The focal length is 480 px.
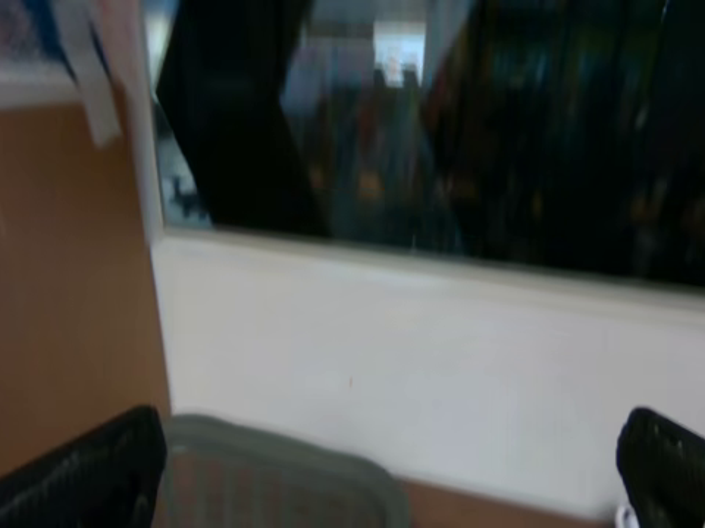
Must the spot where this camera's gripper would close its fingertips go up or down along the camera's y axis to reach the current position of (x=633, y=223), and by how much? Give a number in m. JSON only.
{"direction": "up", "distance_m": 0.088}

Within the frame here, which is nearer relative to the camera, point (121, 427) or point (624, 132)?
point (121, 427)

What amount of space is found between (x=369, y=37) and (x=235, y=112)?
9.65 inches

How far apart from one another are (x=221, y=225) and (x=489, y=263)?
46.1 centimetres

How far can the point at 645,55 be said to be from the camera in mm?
556

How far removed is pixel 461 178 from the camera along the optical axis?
685 mm

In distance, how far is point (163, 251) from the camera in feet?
2.79

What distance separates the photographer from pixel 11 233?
0.59 meters

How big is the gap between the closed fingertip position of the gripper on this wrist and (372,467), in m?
0.41

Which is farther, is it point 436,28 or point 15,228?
point 436,28

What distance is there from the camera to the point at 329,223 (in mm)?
784

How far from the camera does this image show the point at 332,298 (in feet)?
2.51

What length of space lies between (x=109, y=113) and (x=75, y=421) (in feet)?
1.49

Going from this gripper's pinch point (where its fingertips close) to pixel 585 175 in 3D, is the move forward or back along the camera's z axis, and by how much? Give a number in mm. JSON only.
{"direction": "forward", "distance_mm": 526}

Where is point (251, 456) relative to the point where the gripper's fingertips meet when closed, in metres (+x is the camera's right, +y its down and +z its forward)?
(-0.109, 0.166, 0.405)

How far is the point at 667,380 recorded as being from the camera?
0.62 meters

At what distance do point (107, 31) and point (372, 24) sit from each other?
36.3 cm

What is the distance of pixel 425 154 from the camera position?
69.6cm

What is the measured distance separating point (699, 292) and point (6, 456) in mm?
931

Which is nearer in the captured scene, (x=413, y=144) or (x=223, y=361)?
(x=413, y=144)

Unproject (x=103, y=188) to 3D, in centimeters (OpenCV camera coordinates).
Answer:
(-35.7, -10.9, 71.2)

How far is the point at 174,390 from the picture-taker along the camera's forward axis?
3.124 feet

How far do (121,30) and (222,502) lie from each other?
0.64 m

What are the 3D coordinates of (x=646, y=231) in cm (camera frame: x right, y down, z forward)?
(39.7, -4.4, 61.1)

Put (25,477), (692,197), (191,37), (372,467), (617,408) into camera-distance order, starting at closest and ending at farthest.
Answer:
1. (25,477)
2. (372,467)
3. (692,197)
4. (617,408)
5. (191,37)

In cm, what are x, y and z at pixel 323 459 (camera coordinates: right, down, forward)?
(-2.8, 19.6, 47.9)

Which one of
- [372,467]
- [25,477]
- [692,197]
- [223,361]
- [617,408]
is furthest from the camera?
[223,361]
